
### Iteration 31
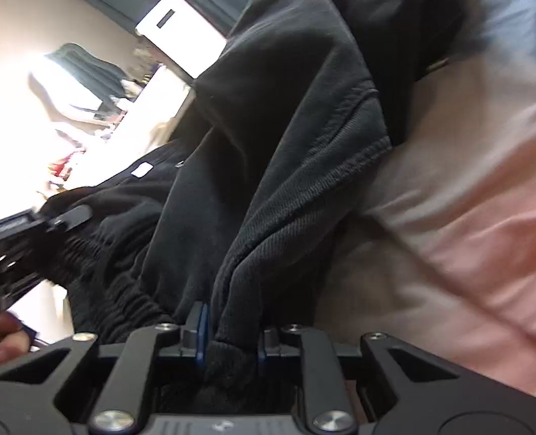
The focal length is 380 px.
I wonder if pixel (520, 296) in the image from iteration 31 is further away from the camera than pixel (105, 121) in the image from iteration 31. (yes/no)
No.

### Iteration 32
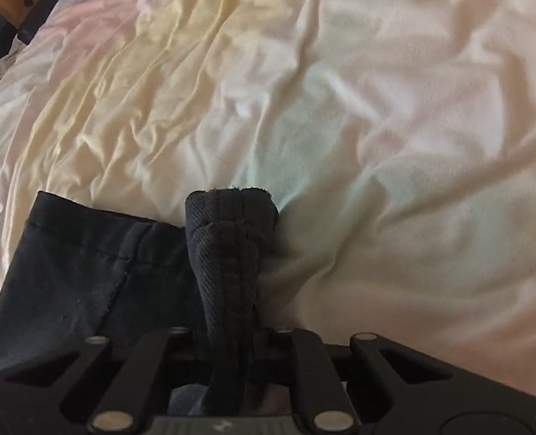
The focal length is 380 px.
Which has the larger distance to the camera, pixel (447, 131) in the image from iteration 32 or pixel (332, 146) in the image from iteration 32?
Pixel (332, 146) in the image from iteration 32.
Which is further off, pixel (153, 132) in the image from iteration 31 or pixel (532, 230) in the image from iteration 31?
Pixel (153, 132) in the image from iteration 31.
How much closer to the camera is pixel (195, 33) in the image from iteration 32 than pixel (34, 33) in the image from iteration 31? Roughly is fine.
1.3 m.
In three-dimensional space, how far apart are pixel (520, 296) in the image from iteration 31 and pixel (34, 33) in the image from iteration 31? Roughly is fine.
About 2.3 m.
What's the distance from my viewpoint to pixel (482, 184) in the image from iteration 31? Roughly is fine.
About 0.2 m.
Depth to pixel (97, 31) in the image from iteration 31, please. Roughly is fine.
About 1.9 m.
